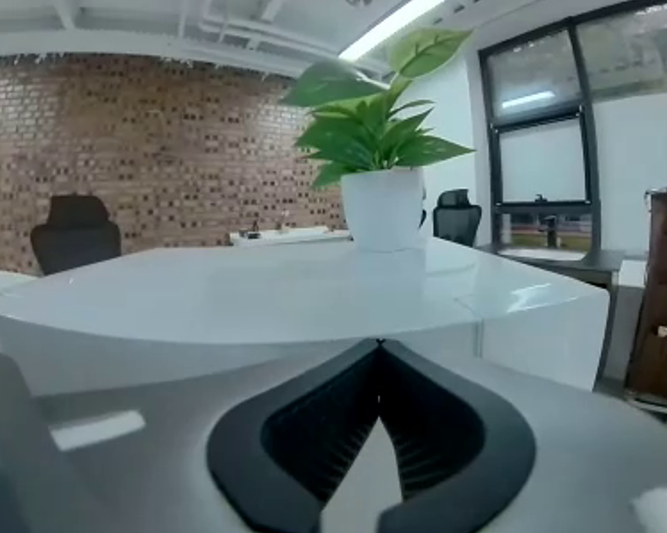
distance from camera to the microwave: no microwave in this image
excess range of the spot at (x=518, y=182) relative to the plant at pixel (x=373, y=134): 1.8 meters
